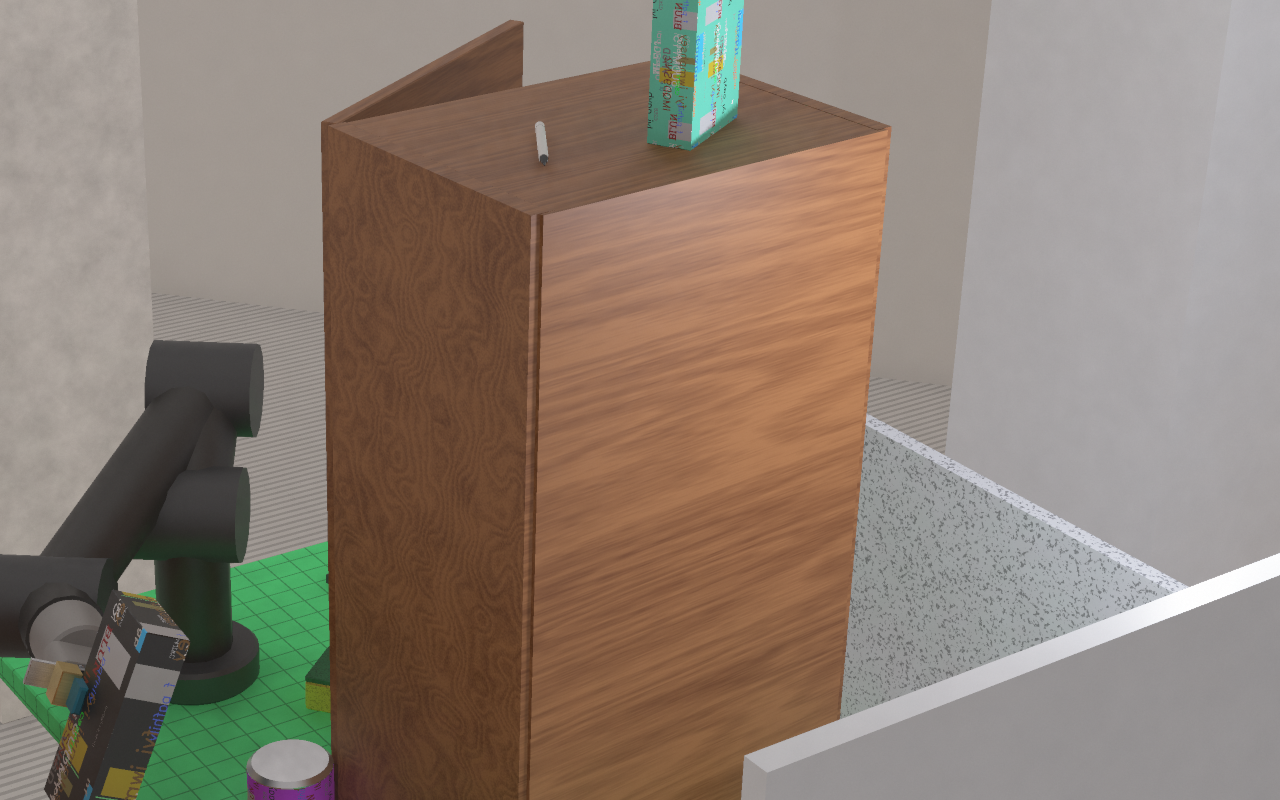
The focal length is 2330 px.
> I want to know how far the box @ (x=120, y=702) is from the pen @ (x=541, y=142). In m, please.
0.56m.
> Out of the pen @ (x=541, y=142) and the point at (x=73, y=403), which is closer in?
The pen @ (x=541, y=142).
> Depth reading at the box @ (x=120, y=702)? In m, please.
1.84m.
